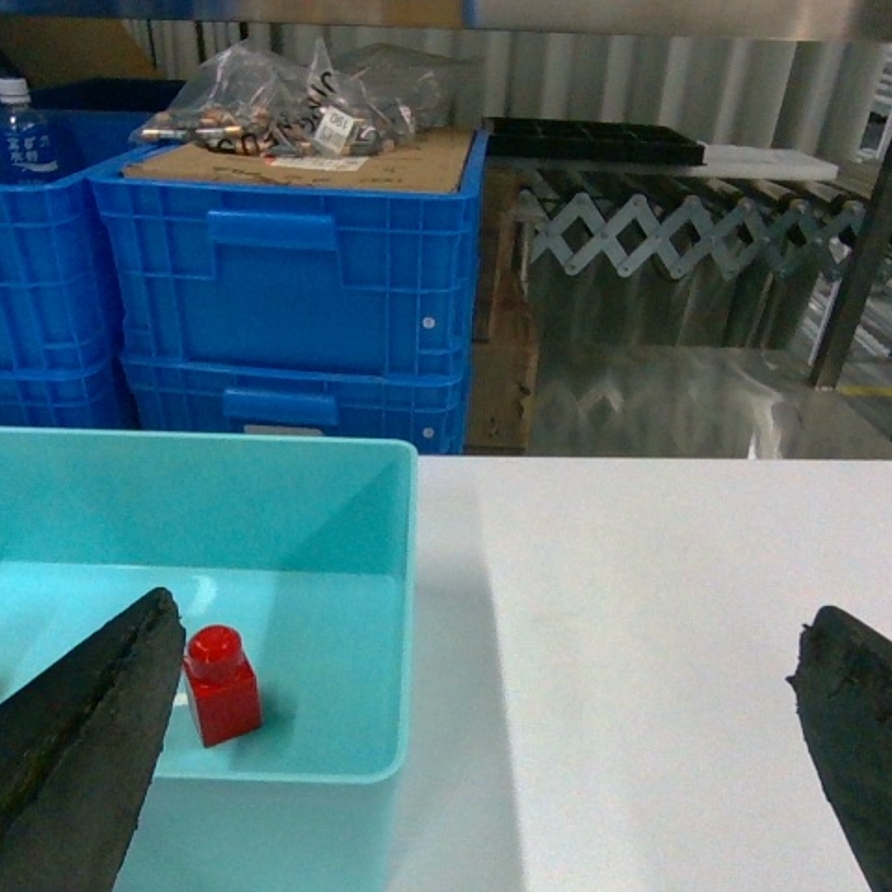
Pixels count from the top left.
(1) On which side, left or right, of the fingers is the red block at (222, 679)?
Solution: left
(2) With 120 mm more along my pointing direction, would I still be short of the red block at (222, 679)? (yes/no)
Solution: yes
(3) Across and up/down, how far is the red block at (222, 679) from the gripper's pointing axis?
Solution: left 103 mm; down 199 mm
